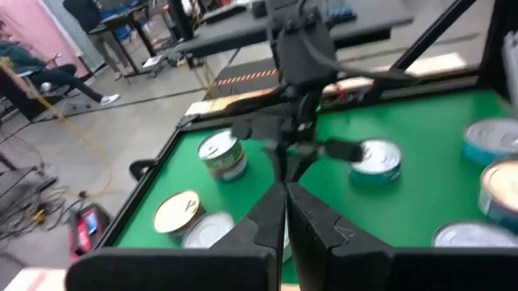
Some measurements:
the depth at the tin at 220,149? -> 49.4 cm.
Let's figure out how wide the tin at 220,149 is. -> 7.7 cm.
Report the depth value at the blue-labelled can at 378,170. -> 40.0 cm.
